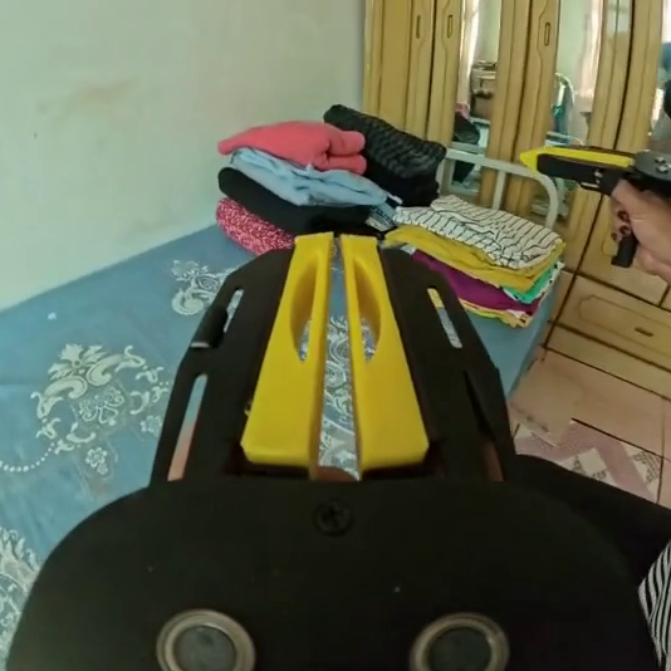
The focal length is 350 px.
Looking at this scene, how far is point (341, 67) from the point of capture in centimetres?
143.1

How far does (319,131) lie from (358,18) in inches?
43.44

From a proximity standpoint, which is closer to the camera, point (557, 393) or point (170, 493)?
point (170, 493)

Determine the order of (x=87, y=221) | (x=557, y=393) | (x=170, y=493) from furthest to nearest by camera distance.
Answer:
(x=557, y=393)
(x=87, y=221)
(x=170, y=493)

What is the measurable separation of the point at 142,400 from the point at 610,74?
1884 millimetres

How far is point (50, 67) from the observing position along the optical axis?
23.80 inches

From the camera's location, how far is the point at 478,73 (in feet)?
3.98

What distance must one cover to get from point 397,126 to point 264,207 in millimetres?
964

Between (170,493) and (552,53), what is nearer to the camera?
(170,493)

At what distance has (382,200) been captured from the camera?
3.807ft

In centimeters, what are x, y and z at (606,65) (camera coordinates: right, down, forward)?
(109.5, -97.5, 85.8)

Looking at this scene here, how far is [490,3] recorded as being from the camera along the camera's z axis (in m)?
0.98

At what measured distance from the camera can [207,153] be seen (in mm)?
1172

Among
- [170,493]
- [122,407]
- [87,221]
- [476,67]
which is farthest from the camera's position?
[476,67]

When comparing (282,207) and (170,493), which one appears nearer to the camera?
(170,493)

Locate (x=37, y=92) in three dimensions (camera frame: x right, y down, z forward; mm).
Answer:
(-868, -625, 617)

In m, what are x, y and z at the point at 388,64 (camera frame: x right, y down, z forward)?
(0.274, -1.315, 1.388)

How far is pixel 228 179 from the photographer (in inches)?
44.02

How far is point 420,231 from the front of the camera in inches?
38.55

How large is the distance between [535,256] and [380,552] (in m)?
1.03

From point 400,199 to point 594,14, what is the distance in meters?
1.18

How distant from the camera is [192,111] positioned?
3.383 feet

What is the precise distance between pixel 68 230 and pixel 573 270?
81.98 inches
